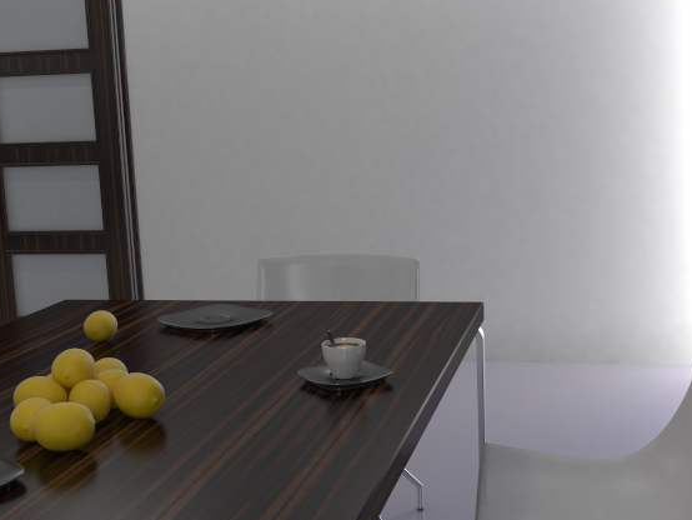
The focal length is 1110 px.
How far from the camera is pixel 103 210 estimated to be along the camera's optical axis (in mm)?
5586

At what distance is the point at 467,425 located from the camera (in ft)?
14.0

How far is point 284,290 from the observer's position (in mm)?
3423

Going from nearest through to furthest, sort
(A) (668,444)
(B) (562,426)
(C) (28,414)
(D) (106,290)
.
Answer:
1. (C) (28,414)
2. (A) (668,444)
3. (B) (562,426)
4. (D) (106,290)

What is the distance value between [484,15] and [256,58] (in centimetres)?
108

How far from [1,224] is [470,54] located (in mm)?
2551

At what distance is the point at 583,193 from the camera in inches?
197

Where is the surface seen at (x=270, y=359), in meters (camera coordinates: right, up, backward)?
(-0.15, -0.20, -2.23)

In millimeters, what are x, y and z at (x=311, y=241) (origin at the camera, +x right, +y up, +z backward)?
(-165, 87, -5341)

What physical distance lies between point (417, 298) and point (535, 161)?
75.4 inches

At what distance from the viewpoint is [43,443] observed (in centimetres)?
167

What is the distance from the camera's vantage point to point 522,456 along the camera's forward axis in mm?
2415

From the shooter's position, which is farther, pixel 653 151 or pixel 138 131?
pixel 138 131

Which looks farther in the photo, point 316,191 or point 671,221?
point 316,191

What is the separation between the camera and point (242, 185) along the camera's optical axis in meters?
5.38

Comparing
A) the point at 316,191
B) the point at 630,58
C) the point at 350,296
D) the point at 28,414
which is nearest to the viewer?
the point at 28,414

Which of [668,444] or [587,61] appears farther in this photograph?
[587,61]

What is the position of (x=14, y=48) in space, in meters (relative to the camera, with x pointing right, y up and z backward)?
(-1.65, 1.05, -5.58)

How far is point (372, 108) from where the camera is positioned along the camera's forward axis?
16.9 ft

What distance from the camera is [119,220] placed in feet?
18.3

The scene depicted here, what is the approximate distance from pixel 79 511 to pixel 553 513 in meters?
1.08

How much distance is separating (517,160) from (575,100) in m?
0.37

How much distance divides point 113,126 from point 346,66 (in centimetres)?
123
